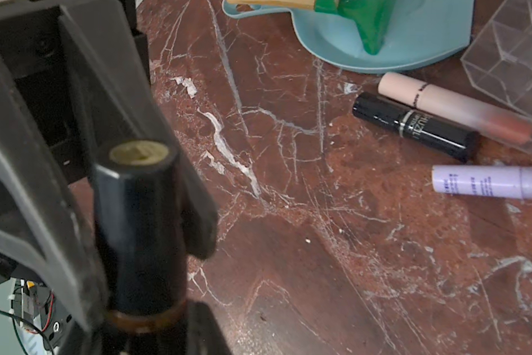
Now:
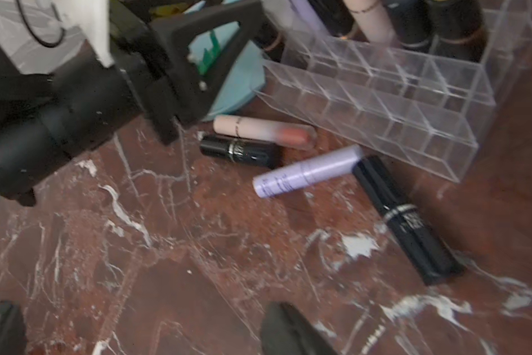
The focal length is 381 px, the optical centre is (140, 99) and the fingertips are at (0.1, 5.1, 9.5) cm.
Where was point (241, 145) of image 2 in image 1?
[422, 121]
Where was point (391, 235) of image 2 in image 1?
out of view
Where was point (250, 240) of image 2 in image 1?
[404, 234]
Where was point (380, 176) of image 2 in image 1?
out of view
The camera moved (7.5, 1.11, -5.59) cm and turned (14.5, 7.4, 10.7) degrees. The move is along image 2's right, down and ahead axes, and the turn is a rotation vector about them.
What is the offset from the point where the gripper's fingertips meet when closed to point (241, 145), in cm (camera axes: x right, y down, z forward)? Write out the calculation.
Match in image 1: (422, 121)
Lens distortion: small
With the camera's turn undone = (422, 121) rotated by (-14.5, -7.4, -10.7) degrees = (367, 168)
Shift in x = 367 - 241 = 126 px
Pixels from centre = 367 - 140 = 227 px
Depth = (focal length * move right - pixels from centre * move ahead) / shift = (381 * 7.5 - 227 * (-5.59)) / 126 = (2857.5 - (-1268.93)) / 126 = 4126.43 / 126 = 32.7 cm
Right of the camera: about 8.8 cm
Down from the camera: about 3.7 cm
Offset = (right, down, depth) - fingertips = (8.8, 3.7, 32.7) - (0.1, 5.1, 9.5) = (8.7, -1.4, 23.2) cm
Between the fingers? no
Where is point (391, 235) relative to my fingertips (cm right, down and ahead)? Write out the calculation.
Match in image 1: out of view, so can't triangulate
Estimated depth: about 24.3 cm
Right of the camera: about 16.1 cm
Down from the camera: about 8.0 cm
Offset = (right, down, depth) - fingertips = (16.1, 8.0, 24.3) - (0.1, 5.1, 9.5) = (16.0, 2.9, 14.8) cm
Between the fingers? no
